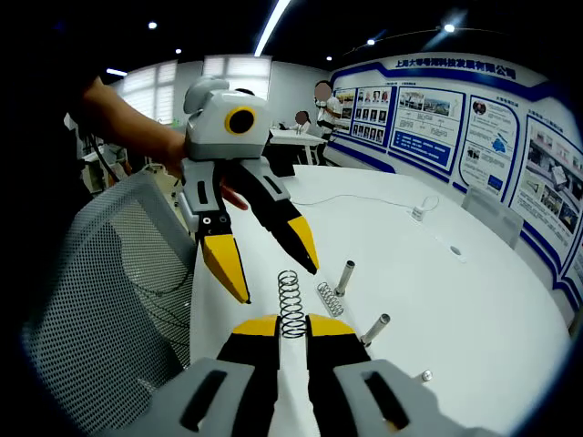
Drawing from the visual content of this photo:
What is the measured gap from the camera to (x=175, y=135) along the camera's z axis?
0.18 metres

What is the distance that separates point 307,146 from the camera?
7.088 feet

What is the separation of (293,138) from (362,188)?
1.67 m

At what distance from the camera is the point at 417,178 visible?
218.3 cm

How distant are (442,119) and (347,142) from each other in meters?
2.29

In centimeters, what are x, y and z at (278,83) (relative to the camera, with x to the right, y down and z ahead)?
(-40.2, -338.4, 365.3)

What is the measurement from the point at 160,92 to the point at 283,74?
299.1 cm

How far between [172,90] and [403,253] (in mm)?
5072

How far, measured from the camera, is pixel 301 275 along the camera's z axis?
0.28 meters

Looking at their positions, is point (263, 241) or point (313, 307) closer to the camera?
point (313, 307)

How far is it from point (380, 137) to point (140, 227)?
3355mm

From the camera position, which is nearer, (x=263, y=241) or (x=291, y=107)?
(x=263, y=241)

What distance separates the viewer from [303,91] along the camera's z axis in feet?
12.82

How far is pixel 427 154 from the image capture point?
1.93 meters

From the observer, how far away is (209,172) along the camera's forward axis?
150 mm

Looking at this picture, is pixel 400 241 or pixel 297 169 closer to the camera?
pixel 400 241

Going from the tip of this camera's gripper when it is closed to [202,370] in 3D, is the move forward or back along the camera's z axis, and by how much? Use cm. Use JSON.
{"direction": "back", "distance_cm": 8.1}

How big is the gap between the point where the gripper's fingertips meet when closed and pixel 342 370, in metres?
0.08

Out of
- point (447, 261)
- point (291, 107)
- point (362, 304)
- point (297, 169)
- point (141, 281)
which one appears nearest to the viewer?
point (141, 281)

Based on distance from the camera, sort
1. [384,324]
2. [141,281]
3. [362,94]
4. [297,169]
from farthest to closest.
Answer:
[362,94] > [297,169] > [141,281] > [384,324]

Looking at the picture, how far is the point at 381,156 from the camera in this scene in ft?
9.23

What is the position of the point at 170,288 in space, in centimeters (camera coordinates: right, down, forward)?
(-18.4, 9.4, 22.9)

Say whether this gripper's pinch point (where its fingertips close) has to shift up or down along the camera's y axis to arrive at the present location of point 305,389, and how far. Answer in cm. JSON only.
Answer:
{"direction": "down", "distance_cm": 10.3}

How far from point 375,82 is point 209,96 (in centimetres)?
368.2

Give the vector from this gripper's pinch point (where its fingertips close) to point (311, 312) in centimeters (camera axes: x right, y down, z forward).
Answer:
(1.6, 5.1, 10.1)

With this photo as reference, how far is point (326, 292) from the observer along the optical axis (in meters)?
0.25

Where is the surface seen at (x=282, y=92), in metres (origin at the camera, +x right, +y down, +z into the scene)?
(-0.295, -3.188, 3.805)
